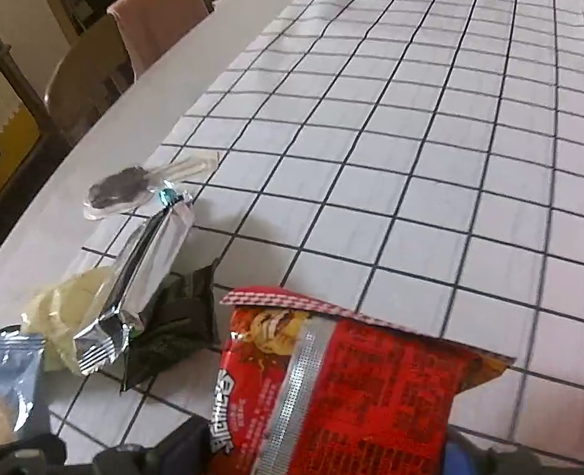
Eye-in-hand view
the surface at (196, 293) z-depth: 24 cm
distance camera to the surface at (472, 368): 12 cm
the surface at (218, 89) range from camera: 43 cm
